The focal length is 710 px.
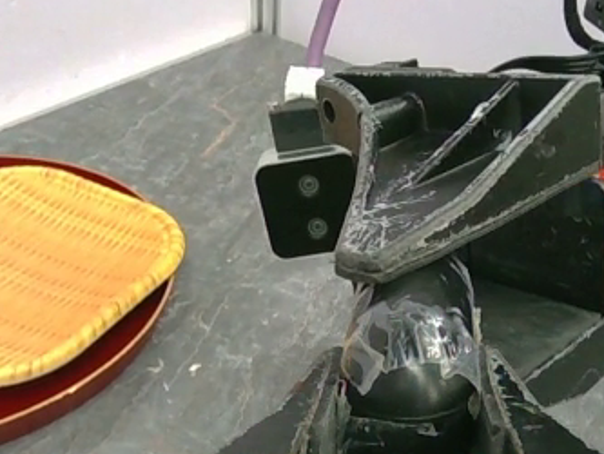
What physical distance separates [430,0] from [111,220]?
19.13 inches

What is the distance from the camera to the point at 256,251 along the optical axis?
1.957ft

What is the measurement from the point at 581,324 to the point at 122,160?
1.880 feet

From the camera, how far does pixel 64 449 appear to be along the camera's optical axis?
436 mm

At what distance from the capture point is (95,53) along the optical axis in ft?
2.723

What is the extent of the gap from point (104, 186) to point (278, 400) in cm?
24.7

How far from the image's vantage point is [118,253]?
21.81 inches

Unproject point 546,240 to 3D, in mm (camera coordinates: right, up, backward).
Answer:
(69, -4, -194)

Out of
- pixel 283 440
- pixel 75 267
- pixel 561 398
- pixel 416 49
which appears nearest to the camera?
pixel 283 440

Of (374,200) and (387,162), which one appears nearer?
(374,200)

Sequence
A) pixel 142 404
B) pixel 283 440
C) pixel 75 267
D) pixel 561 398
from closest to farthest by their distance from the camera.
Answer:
pixel 283 440, pixel 561 398, pixel 142 404, pixel 75 267

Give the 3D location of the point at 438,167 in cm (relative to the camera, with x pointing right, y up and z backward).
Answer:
(3.2, 1.4, -16.5)

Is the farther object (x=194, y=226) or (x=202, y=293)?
(x=194, y=226)

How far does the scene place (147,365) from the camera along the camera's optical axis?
19.38 inches

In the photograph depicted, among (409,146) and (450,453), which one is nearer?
(450,453)

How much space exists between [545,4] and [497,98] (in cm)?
66.6

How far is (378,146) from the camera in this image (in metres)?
0.191

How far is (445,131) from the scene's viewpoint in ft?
0.652

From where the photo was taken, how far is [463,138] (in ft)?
0.559

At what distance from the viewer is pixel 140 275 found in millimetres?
521

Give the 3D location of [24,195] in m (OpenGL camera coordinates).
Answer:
(-0.214, 0.023, -0.601)

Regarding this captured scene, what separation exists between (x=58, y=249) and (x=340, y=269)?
1.504ft

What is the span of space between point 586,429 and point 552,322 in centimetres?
31.3
